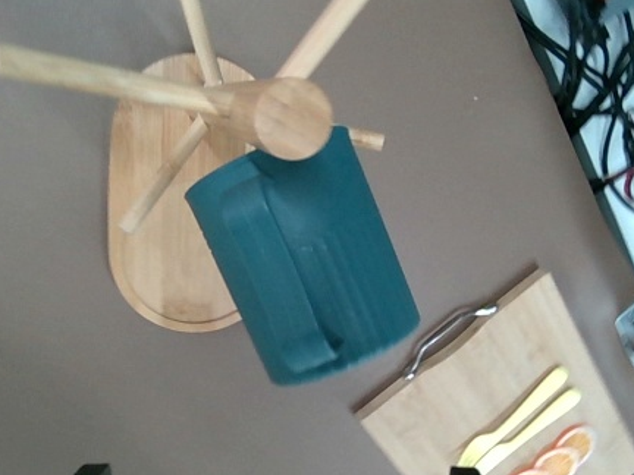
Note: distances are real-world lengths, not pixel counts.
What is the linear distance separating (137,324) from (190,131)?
0.673 ft

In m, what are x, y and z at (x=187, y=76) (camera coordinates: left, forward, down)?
(0.095, 0.425, -0.117)

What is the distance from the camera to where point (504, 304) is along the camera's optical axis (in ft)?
1.825

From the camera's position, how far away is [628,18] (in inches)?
20.88

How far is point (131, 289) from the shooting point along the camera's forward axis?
0.449 meters

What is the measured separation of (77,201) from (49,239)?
0.119ft

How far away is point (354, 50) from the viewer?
0.468m

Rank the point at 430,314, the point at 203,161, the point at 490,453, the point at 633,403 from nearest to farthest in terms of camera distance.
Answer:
the point at 203,161 → the point at 430,314 → the point at 490,453 → the point at 633,403

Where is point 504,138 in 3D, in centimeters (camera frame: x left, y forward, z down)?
(-17.0, 52.6, -8.9)

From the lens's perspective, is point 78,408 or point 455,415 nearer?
point 78,408

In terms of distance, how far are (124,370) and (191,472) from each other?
0.124 m

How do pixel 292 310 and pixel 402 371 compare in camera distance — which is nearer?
pixel 292 310

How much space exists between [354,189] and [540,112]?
0.372 m

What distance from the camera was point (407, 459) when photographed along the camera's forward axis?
22.27 inches

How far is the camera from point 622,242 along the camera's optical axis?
0.605 metres

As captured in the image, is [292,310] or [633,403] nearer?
[292,310]

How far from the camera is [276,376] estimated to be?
230 millimetres

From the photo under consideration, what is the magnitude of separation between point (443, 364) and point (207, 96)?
1.362 ft

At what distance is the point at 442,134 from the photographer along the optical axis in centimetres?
50.7

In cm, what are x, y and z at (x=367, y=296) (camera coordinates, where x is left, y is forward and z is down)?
(-2.0, 22.6, 2.4)

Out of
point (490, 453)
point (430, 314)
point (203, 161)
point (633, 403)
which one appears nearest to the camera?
point (203, 161)

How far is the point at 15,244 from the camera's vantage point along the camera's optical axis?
1.391ft

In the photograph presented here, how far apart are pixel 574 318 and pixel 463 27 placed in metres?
0.325
